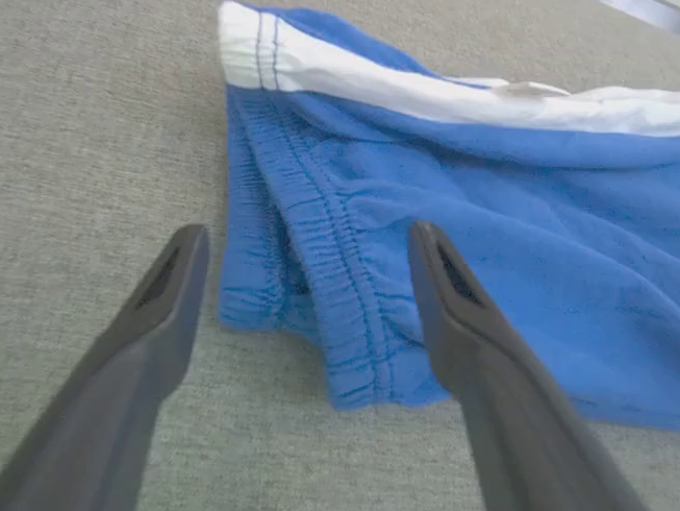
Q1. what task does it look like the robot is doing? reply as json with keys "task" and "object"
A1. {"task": "probably picking up or folding clothing", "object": "blue garment with a white stripe"}

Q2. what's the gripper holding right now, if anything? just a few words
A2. nothing, it's empty

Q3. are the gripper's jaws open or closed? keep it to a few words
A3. open

Q4. Compute the norm of the vector from the spot at pixel (x=474, y=360) to the spot @ (x=343, y=265). (Unit: millimetres)
A4. 68

